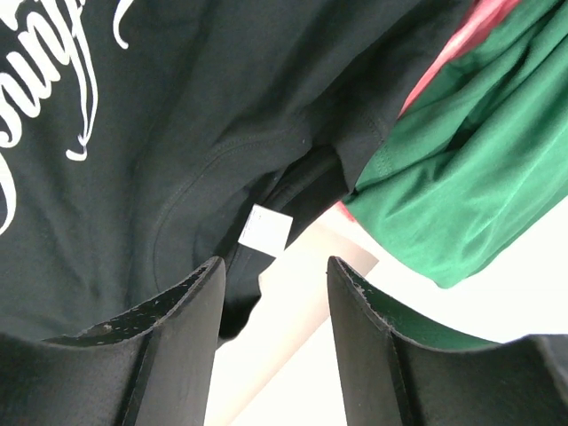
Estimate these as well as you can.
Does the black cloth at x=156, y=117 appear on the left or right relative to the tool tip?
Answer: left
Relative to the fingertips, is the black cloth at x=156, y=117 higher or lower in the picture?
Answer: higher
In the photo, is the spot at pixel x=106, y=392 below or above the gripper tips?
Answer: below
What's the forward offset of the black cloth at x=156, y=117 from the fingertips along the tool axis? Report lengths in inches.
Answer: 2
